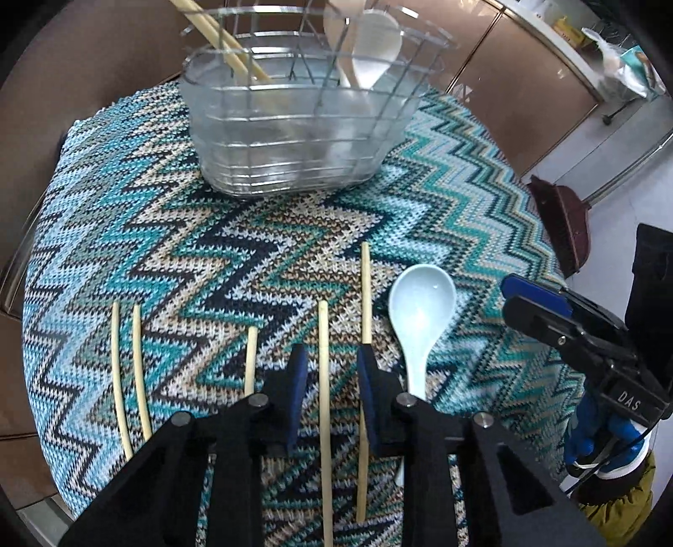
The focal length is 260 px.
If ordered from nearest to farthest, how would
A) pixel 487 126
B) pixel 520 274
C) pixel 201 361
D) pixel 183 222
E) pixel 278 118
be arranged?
pixel 278 118, pixel 201 361, pixel 183 222, pixel 520 274, pixel 487 126

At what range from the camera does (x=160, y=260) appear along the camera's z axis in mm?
140

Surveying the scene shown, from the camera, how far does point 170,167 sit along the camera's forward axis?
16.1cm

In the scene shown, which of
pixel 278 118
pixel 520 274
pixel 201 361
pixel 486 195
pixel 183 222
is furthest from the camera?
pixel 486 195

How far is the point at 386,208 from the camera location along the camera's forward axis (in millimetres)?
193

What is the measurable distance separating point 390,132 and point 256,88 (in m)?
0.09

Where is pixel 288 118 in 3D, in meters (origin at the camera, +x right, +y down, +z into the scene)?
(-0.022, -0.082, 0.109)

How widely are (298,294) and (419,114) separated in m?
0.27

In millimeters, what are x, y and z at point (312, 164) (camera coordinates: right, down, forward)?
(-13, -75, 151)

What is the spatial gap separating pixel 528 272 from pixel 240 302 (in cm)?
27.4

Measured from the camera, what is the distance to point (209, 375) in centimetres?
12.9

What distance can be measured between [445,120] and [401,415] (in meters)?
0.35

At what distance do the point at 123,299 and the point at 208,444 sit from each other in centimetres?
12.1

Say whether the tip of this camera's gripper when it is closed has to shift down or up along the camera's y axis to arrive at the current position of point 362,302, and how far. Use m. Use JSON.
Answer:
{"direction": "up", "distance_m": 0.023}

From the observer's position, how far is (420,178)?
0.21 metres

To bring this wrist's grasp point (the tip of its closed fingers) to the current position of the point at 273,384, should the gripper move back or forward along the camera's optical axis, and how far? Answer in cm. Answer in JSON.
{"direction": "back", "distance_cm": 3.9}

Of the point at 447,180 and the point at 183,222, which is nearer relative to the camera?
the point at 183,222

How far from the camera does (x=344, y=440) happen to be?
0.13 metres

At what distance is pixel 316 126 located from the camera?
12.0 cm

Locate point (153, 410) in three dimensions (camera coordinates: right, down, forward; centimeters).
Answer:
(-10.6, 7.5, 11.2)

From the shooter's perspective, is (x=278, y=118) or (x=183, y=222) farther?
(x=183, y=222)

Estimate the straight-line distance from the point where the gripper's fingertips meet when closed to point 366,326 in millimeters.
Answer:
34

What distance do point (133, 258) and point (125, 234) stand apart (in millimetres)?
23

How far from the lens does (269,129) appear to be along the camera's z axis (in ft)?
0.37

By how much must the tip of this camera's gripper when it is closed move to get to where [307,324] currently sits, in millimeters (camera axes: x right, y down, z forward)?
(-15, -10, 21)

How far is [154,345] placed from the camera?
0.408 ft

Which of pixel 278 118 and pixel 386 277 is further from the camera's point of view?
pixel 386 277
